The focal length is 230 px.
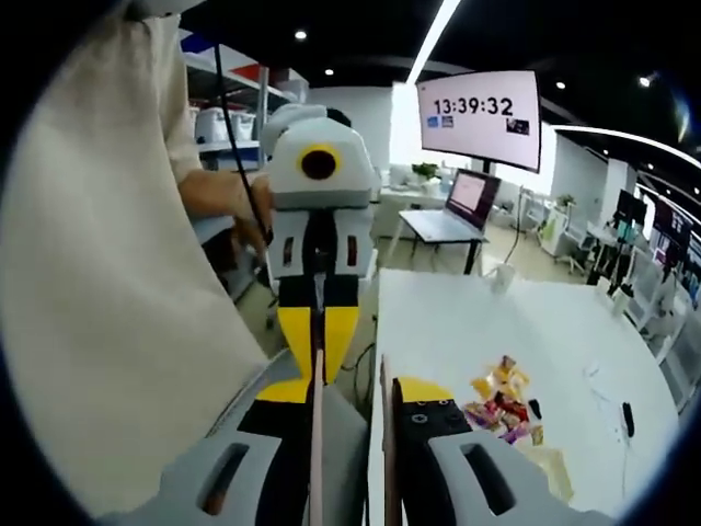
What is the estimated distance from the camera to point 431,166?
2596mm

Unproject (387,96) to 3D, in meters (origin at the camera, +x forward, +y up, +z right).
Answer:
(3.433, 3.292, 0.615)

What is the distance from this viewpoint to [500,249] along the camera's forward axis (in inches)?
115.58

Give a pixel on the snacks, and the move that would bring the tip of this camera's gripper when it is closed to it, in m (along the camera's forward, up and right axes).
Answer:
[497, 401], offset (0.202, -0.192, 0.262)

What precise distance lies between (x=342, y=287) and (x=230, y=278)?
2.045 meters

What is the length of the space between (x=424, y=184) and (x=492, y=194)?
158.6cm

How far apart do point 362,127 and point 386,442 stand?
469.5 centimetres

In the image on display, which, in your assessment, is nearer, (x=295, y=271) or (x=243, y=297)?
(x=295, y=271)

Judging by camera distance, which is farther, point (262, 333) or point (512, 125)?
point (262, 333)

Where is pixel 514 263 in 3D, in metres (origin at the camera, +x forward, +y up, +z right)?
(2.567, 0.111, 2.127)

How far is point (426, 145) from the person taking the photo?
920 mm

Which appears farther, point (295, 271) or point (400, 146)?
point (400, 146)

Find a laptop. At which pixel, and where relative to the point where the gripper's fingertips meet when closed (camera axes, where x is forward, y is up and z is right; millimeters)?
[449, 214], offset (882, 327, 437)

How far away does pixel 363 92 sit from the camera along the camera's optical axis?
3462 millimetres

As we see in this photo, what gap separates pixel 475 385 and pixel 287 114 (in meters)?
0.507

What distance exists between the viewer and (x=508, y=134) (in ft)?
1.755

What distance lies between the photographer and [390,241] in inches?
118.10

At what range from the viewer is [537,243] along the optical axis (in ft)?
10.555

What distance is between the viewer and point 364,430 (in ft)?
1.046

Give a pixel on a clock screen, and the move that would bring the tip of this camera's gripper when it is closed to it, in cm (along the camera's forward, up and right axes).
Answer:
[485, 109], offset (43.5, 62.3, 44.6)
